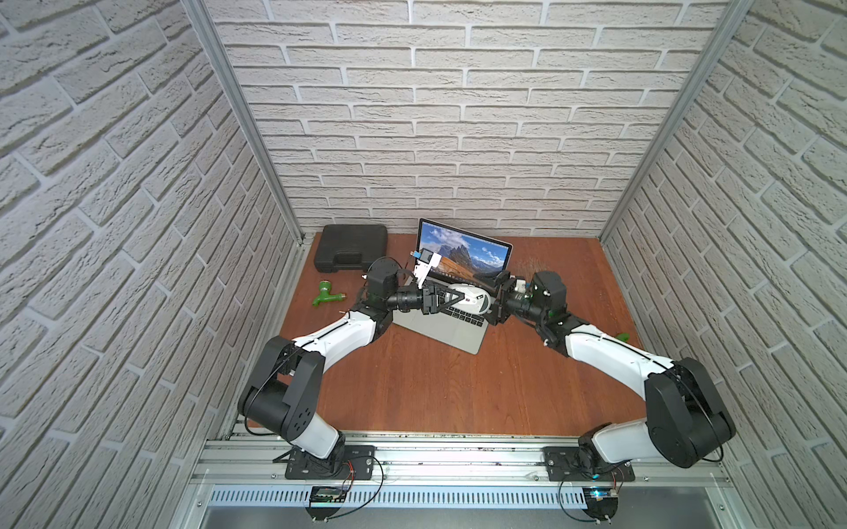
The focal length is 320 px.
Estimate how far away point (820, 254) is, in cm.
55.5
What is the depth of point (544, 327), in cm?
67.1
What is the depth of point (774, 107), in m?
0.633
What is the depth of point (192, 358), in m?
0.723
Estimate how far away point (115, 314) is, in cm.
54.7
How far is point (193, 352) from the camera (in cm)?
72.8
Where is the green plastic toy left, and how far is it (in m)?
(325, 295), 1.043 m
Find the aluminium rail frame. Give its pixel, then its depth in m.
(451, 471), 0.752 m
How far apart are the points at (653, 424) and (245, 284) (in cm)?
100.0
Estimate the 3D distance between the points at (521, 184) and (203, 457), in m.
1.177
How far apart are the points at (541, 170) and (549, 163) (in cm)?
3.5
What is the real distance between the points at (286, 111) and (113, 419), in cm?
79.6
